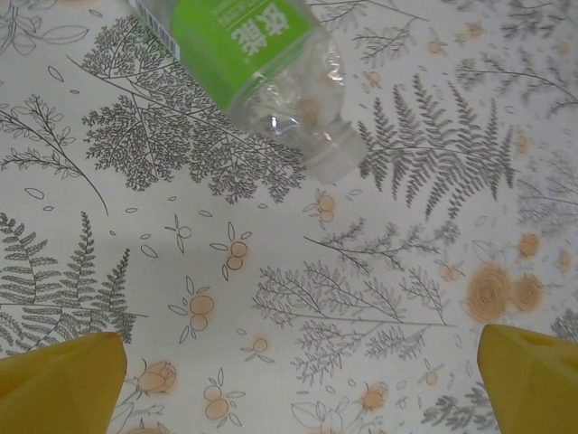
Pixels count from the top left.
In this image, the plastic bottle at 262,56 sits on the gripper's left.
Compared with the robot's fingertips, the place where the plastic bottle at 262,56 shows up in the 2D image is higher.
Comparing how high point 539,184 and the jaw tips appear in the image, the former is higher.
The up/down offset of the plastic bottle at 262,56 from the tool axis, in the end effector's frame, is 0.068 m up.
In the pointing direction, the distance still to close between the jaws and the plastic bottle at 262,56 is 0.096 m.
